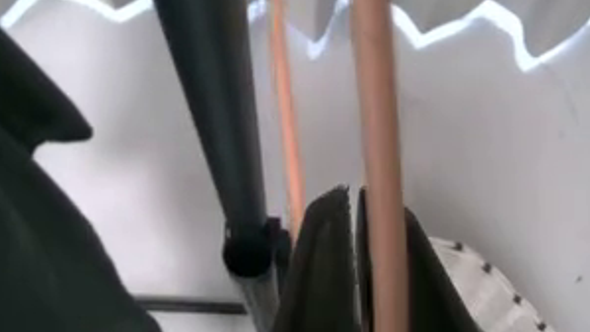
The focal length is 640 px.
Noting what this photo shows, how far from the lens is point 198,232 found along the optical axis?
104.9 centimetres

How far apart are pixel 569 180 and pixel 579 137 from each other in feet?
0.27

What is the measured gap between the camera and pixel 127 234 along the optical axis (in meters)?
1.05

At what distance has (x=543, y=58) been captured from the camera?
3.811ft

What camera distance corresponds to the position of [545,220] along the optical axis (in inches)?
42.09

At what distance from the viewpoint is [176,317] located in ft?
3.29

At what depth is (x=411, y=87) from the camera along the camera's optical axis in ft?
3.78

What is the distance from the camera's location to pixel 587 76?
115.1cm

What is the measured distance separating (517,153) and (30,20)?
0.89m

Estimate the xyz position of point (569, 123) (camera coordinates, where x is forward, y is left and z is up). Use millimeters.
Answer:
(1123, -482, 73)

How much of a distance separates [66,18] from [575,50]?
0.92m

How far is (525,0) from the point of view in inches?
43.48

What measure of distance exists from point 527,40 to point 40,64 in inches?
34.01

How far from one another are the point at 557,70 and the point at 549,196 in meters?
0.24

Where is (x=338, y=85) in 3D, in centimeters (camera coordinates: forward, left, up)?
(113.5, -7.6, 13.8)

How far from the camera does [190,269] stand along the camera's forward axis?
3.373 feet

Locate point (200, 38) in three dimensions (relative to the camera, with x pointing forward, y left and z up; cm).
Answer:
(15.4, 2.2, 3.0)

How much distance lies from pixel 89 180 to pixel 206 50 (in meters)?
0.98
